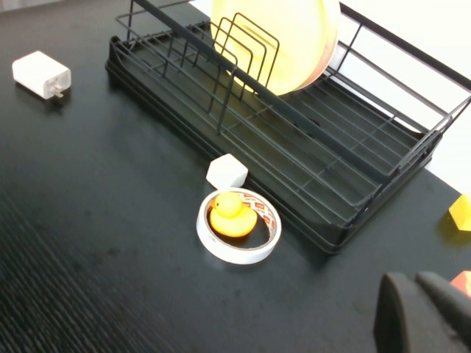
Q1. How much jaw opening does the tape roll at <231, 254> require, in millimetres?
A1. approx. 89 millimetres

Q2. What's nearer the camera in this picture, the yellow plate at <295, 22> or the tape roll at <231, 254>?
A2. the tape roll

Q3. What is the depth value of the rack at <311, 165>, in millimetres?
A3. approx. 583 millimetres

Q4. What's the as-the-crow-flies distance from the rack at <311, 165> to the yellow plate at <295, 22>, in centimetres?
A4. approx. 19.4 centimetres

